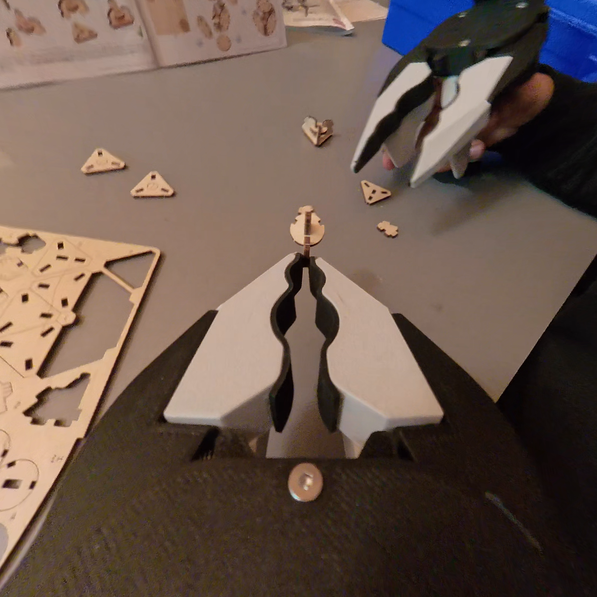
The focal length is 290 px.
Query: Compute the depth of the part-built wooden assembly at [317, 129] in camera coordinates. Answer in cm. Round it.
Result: 27 centimeters
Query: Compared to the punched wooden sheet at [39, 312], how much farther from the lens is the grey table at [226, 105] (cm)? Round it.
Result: 13 centimeters
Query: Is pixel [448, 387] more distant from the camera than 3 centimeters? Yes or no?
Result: yes
